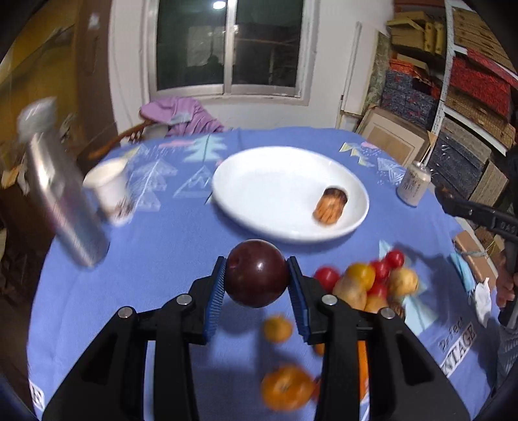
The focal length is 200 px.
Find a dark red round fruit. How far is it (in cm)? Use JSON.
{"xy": [257, 273], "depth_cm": 10.1}
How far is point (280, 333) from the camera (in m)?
0.156
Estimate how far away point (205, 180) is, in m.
0.360
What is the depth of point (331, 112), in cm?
136.3
